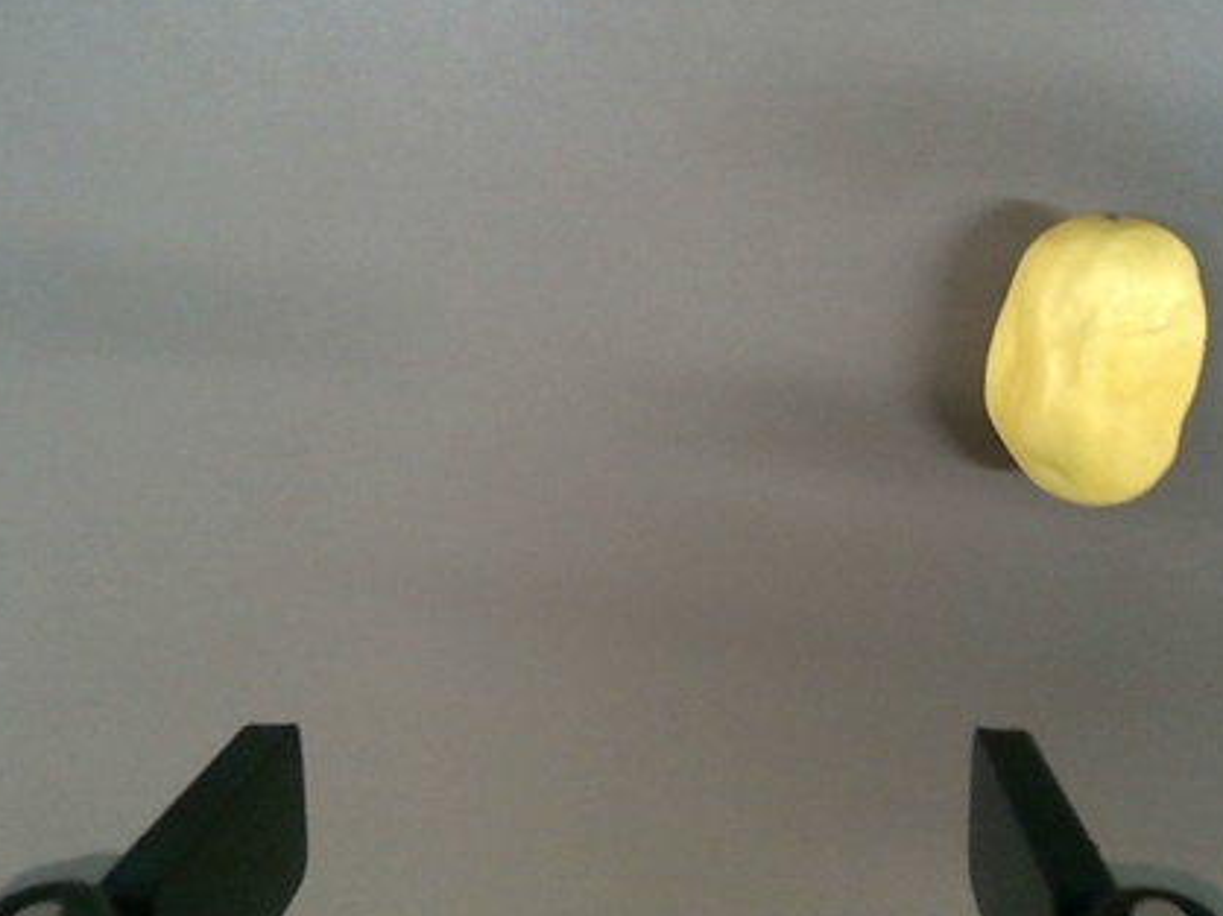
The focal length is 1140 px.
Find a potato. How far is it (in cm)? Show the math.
Pixel: (1095, 361)
Opposite edges: (1051, 497), (1139, 221)
Size in the image = √((1139 - 1051)² + (497 - 221)²) = 290 px
True size ≈ 8.0 cm
Distance from the camera = focal length · true size / size in the image = 1140 · 8.0 / 290 = 31.4 cm
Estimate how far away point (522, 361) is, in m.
0.35
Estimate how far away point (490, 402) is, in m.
0.36
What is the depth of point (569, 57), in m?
0.33
